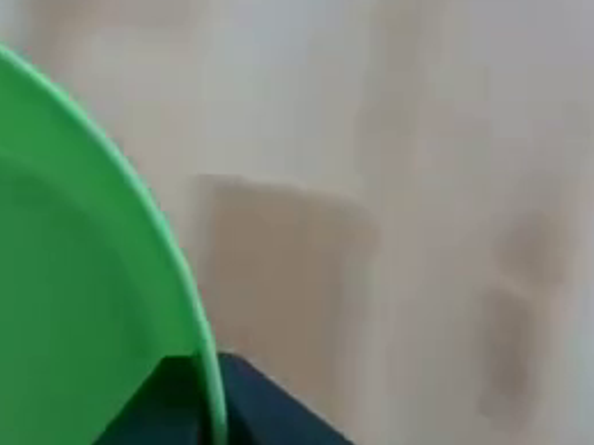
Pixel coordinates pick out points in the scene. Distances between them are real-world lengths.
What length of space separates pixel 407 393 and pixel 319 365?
21 mm

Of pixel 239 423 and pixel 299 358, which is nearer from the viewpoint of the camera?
pixel 239 423

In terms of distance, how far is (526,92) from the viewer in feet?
0.600

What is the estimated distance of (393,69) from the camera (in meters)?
0.173

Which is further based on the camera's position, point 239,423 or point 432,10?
point 432,10

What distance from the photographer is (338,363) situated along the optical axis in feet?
0.548

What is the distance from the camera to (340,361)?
0.549 ft

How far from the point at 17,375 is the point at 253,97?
7.8 cm

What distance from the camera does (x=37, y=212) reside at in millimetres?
121

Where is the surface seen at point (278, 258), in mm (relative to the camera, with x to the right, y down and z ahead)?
(-4, 8, 164)

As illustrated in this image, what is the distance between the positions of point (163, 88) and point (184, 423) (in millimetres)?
94

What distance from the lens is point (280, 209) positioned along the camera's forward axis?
164mm

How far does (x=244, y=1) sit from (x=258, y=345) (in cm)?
7.4

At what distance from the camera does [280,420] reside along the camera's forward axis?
0.270 ft

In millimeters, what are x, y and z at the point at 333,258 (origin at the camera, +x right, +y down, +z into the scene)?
(7, 8, 168)

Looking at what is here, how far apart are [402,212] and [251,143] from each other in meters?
0.037

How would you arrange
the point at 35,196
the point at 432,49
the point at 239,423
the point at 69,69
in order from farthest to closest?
the point at 432,49 > the point at 69,69 > the point at 35,196 > the point at 239,423

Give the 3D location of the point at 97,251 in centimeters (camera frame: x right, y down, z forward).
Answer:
(-3.4, 0.5, 12.2)

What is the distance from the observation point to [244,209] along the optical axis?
0.162m

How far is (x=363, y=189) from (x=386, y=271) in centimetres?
1.9

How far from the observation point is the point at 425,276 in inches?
6.85

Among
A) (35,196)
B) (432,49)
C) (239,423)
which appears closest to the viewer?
(239,423)
